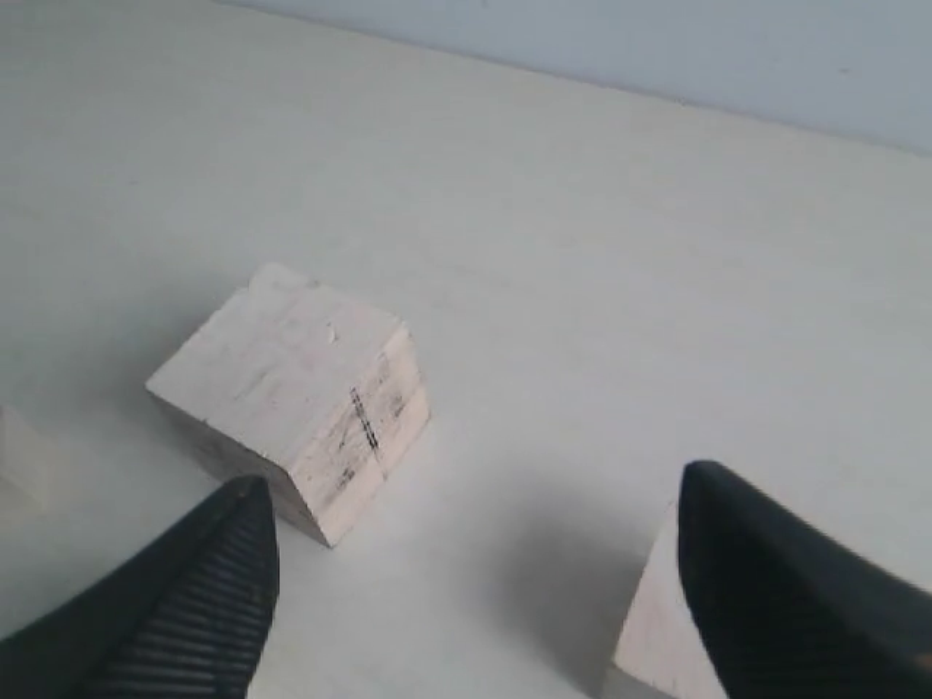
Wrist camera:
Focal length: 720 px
Measured only along the gripper's pointing direction, how far away from the fingertips is the largest cube located at 296,389?

15.7 centimeters

hmm, the largest cube located at 296,389... left of my hand or right?

Left

